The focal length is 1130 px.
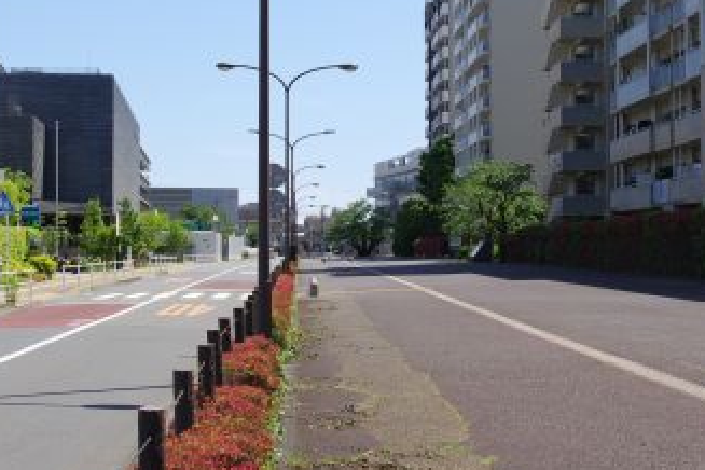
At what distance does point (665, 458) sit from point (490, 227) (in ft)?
233

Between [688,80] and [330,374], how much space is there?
4619 cm

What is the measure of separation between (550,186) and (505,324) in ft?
197

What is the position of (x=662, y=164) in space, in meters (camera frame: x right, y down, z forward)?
(16.91, -3.84, 61.83)

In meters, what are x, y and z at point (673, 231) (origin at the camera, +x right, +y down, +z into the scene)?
(12.24, -0.13, 43.31)

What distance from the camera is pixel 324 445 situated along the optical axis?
905cm

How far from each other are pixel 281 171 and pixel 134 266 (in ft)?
134

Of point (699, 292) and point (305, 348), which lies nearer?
point (305, 348)

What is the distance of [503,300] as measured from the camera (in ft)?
96.4

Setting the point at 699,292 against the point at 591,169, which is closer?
the point at 699,292

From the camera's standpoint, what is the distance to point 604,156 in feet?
239

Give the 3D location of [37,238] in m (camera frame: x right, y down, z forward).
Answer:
(-16.23, 0.16, 57.59)

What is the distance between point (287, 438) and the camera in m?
9.38

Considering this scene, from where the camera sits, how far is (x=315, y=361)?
612 inches

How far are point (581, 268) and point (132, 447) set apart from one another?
5011 centimetres

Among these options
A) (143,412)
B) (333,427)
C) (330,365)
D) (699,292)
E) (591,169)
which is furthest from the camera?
(591,169)

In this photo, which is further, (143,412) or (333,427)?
(333,427)

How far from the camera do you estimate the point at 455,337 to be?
18897mm

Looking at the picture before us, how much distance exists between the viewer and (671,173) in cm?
5997

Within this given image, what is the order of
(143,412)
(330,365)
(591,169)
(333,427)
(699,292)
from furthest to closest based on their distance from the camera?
(591,169), (699,292), (330,365), (333,427), (143,412)

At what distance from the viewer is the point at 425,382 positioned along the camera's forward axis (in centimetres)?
1297

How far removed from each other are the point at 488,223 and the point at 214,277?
2652cm

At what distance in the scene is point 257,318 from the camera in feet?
47.6
